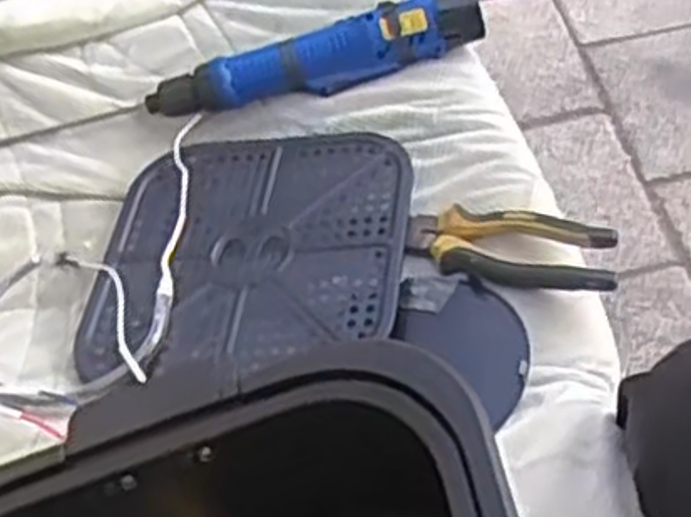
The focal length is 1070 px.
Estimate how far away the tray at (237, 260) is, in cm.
75.1
